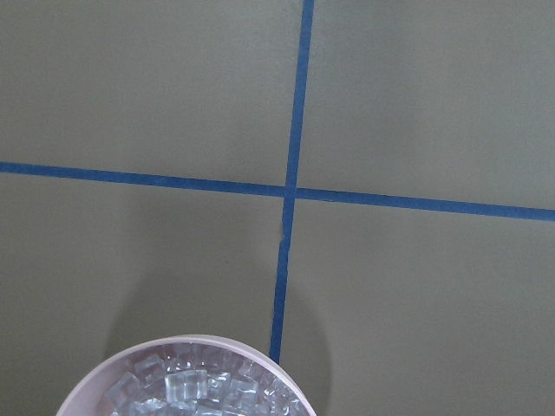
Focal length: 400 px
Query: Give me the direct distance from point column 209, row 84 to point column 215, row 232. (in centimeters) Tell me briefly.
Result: A string stretched from point column 209, row 84 to point column 215, row 232 would measure 14 cm.
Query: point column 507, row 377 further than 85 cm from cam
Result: No.
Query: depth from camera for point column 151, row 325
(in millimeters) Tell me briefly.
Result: Relative to the camera, point column 151, row 325 sits at a depth of 368 mm.
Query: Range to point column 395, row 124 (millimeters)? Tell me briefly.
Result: The camera is separated from point column 395, row 124 by 366 mm.
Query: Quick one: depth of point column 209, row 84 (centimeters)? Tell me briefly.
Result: Relative to the camera, point column 209, row 84 sits at a depth of 38 cm.
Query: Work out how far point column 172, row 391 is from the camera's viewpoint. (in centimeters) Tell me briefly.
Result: Relative to the camera, point column 172, row 391 sits at a depth of 29 cm.
